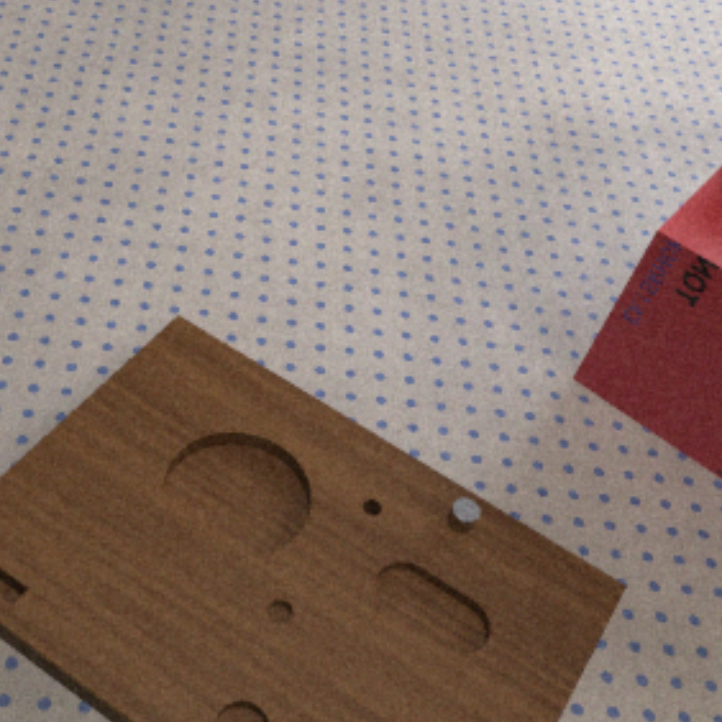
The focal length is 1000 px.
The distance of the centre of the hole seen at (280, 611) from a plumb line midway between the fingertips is 8.0 centimeters.
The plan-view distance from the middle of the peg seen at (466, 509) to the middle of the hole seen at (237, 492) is 6.1 centimeters.
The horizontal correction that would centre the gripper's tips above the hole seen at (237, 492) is 11.4 centimeters.
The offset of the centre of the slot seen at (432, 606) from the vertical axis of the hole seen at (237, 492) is 5.9 centimeters.
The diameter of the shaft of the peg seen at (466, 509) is 0.8 centimeters.
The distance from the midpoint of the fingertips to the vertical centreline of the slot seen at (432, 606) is 9.8 centimeters.
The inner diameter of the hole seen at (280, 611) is 0.7 centimeters.
